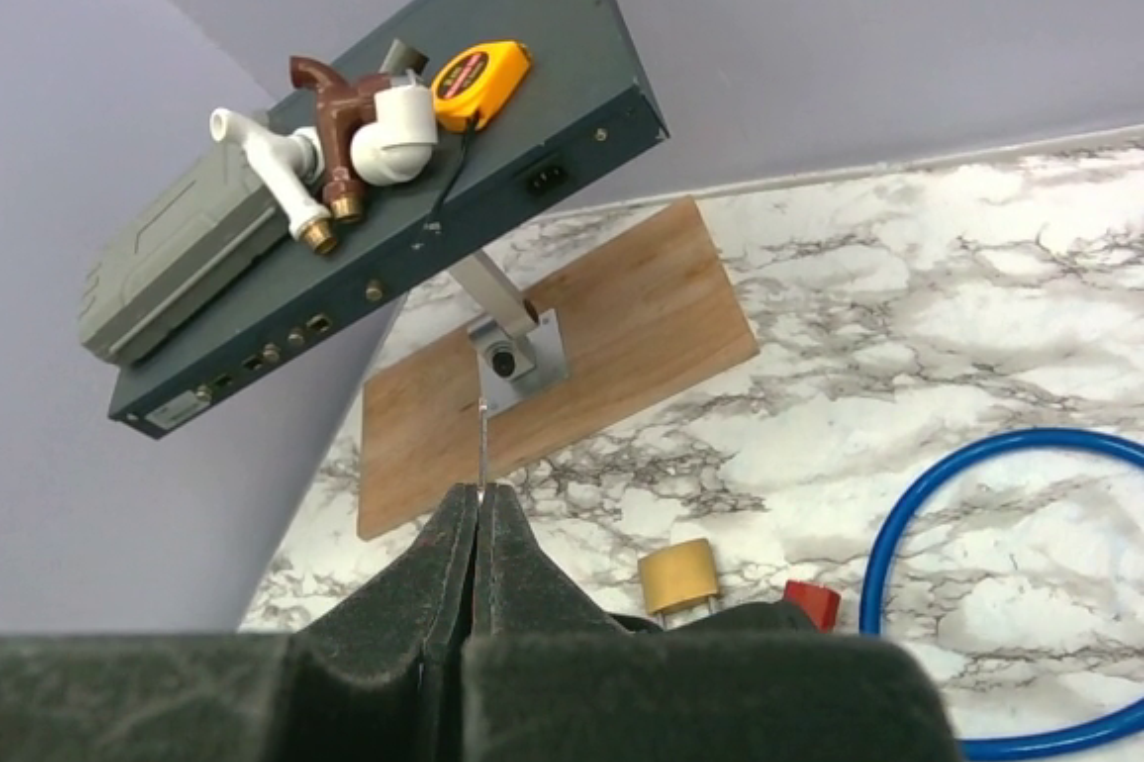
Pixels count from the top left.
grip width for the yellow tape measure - 7 cm
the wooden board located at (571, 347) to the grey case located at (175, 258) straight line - 38 cm
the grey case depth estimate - 53 cm
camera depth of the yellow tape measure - 46 cm
